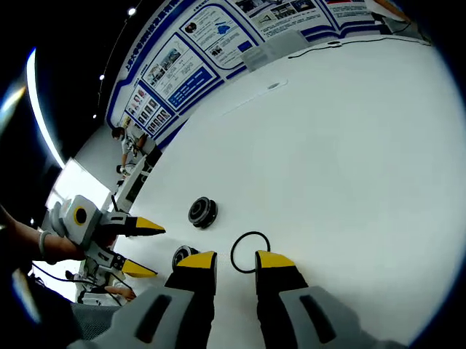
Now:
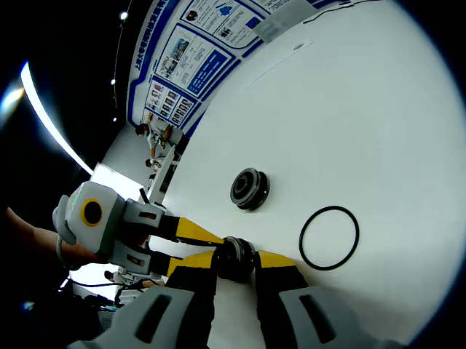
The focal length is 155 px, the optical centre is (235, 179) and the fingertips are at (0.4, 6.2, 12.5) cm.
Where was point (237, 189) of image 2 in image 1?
[193, 212]
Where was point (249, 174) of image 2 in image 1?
[203, 202]
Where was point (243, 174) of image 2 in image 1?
[199, 201]
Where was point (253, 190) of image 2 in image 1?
[204, 213]
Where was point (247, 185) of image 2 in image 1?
[201, 210]
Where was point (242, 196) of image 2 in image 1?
[196, 217]
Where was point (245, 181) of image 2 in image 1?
[199, 206]
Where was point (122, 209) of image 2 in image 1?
[99, 217]
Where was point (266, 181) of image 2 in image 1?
[215, 208]
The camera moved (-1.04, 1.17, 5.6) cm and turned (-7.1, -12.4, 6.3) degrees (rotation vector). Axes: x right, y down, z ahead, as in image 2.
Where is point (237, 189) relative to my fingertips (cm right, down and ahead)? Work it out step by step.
In image 1: (193, 212)
Lens distortion: small
Without the rotation = (193, 212) rotated by (7.1, 12.4, -6.3) degrees = (231, 194)
Disparity in x = 231 - 237 = -6 px, too small to triangulate
Depth by eye ≈ 15.9 cm
Right of the camera = (x - centre x) · depth / focal length = (237 - 235) · 15.9 / 155 = 0.2 cm
Down from the camera = (y - centre y) · depth / focal length = (189 - 179) · 15.9 / 155 = 1.0 cm
Offset = (right, down, depth) - fingertips = (0.2, 1.0, 15.9) - (0.4, 6.2, 12.5) = (-0.2, -5.2, 3.4) cm
If I closed now, would that point be between the fingertips? no
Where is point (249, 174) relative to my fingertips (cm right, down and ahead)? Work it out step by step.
In image 1: (203, 202)
Lens distortion: too large to triangulate
Depth by eye ≈ 15.5 cm
Right of the camera = (x - centre x) · depth / focal length = (249 - 235) · 15.5 / 155 = 1.4 cm
Down from the camera = (y - centre y) · depth / focal length = (174 - 179) · 15.5 / 155 = -0.5 cm
Offset = (right, down, depth) - fingertips = (1.4, -0.5, 15.5) - (0.4, 6.2, 12.5) = (1.0, -6.7, 3.0) cm
If I closed now, would that point be between the fingertips? no
